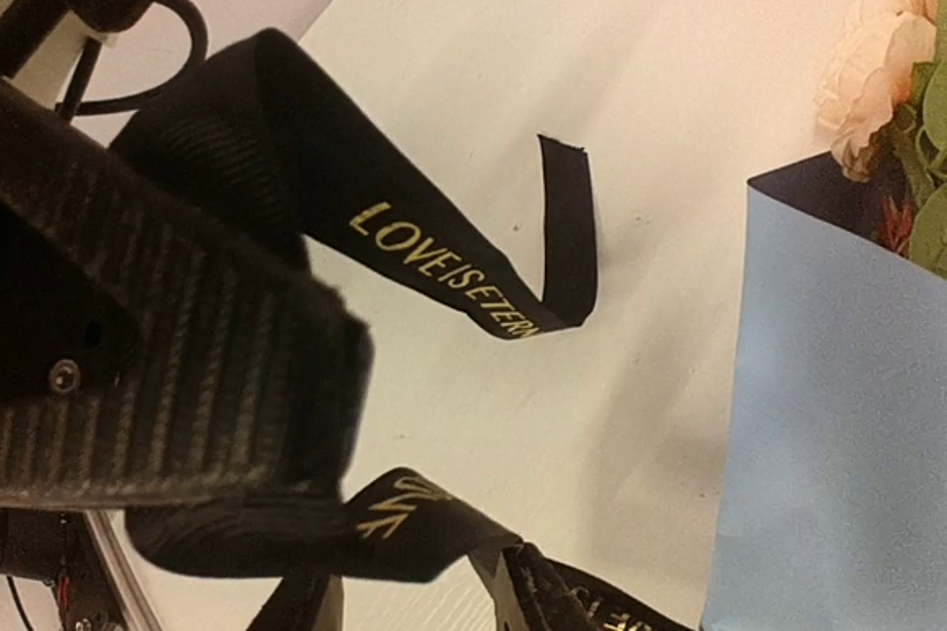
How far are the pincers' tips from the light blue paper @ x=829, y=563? 94 millimetres
